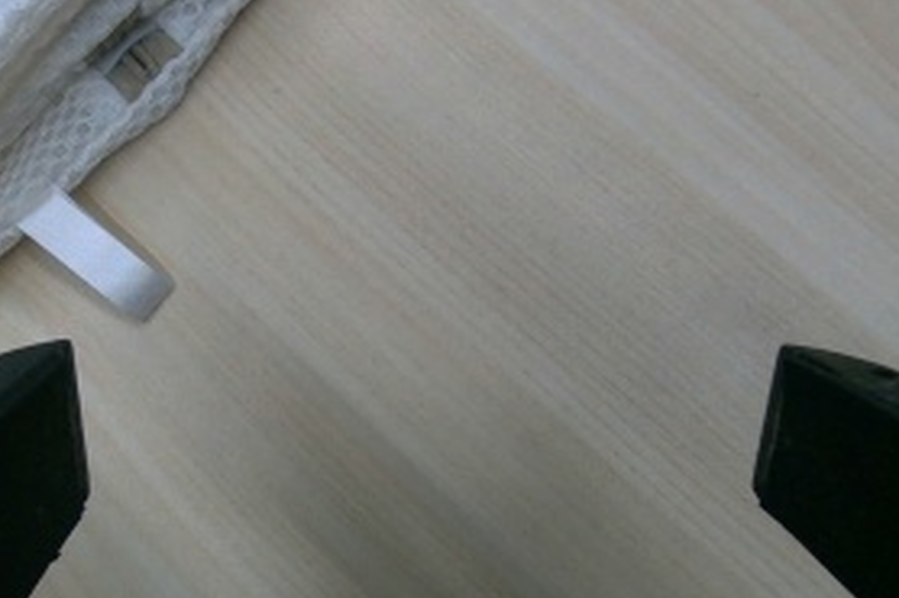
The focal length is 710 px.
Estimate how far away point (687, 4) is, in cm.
14.4
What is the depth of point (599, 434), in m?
0.13
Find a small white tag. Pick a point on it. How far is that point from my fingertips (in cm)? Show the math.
Where the fingertips would meet: pixel (413, 363), depth ≈ 11.2 cm
Small white tag: pixel (59, 227), depth ≈ 14.1 cm
Forward = object depth - fingertip depth = 14.1 - 11.2 = 2.9 cm
Right of the fingertips ≈ -6.9 cm
Down from the fingertips ≈ -2.6 cm
Distance = √(forward² + right² + down²) = √(2.9² + (-6.9)² + (-2.6)²) = 7.9 cm
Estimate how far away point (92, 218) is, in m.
0.14
